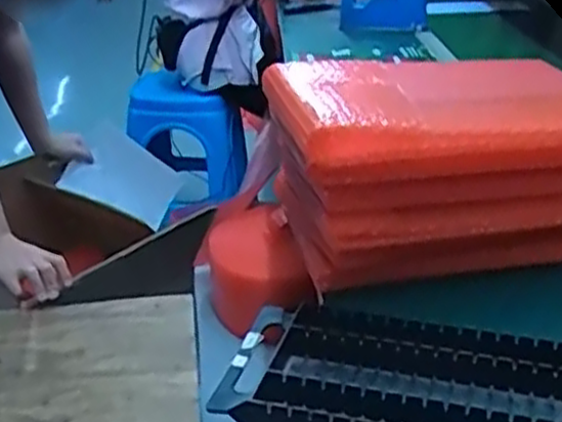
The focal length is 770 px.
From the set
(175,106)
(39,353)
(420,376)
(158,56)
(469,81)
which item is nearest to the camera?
(420,376)

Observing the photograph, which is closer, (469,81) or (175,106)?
(469,81)

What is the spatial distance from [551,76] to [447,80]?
0.357 ft

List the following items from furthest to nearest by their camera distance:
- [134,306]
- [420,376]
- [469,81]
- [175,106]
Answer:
1. [175,106]
2. [134,306]
3. [469,81]
4. [420,376]

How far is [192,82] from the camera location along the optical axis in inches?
90.76

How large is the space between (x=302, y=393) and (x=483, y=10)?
1.82 meters

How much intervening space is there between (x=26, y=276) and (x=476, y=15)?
1489 millimetres

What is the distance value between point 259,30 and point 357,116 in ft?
5.95

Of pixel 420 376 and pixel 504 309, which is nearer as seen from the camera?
pixel 420 376

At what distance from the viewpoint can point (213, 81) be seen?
222.3 cm

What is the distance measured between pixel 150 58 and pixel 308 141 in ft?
6.40

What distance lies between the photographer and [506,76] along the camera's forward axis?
2.537ft

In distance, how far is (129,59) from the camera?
2330mm

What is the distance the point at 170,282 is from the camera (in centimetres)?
142.6

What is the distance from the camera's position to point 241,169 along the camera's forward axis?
2.52 m

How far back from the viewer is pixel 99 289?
133.0 cm

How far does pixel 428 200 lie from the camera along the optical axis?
0.70 meters

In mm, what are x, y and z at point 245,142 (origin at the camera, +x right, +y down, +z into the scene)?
(-114, -218, 2459)

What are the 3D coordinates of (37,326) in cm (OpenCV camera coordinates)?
(-37.1, 17.5, 118.3)

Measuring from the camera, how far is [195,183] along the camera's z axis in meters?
2.42

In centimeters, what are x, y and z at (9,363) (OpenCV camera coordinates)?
(-38.0, 21.3, 109.1)

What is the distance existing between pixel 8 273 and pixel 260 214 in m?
0.94

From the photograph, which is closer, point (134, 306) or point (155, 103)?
point (134, 306)
